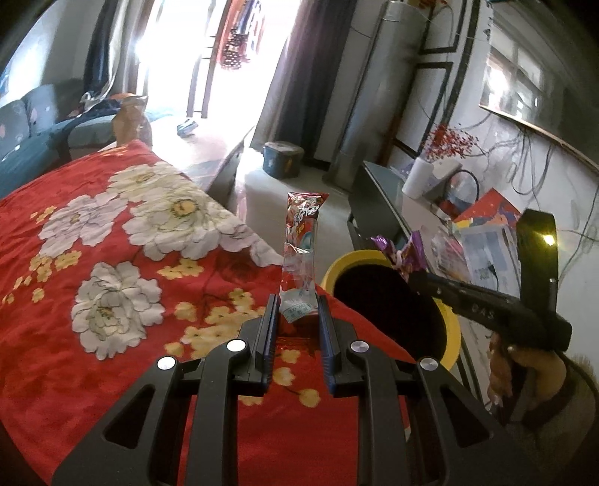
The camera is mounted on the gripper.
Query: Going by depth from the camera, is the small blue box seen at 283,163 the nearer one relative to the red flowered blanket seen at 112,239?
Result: no
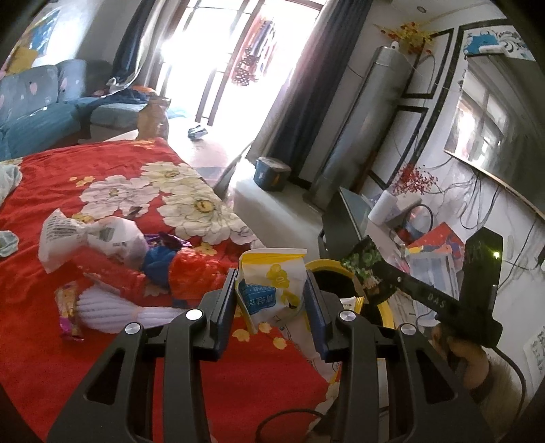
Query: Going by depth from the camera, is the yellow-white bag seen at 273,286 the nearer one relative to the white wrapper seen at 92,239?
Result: yes
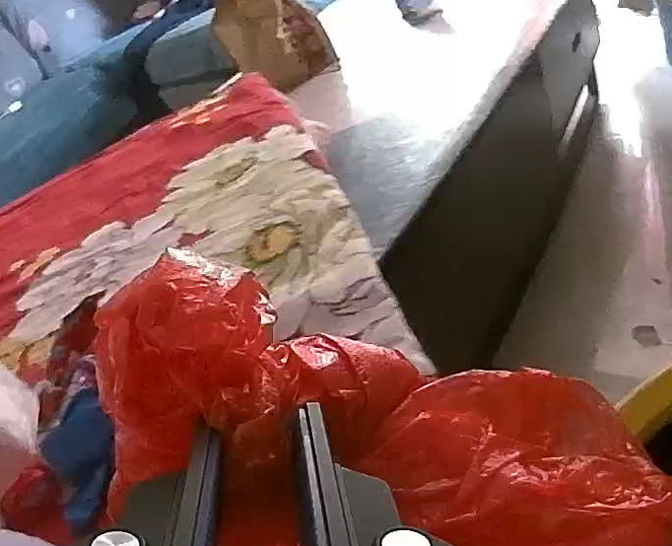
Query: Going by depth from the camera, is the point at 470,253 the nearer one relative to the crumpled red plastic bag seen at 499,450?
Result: no
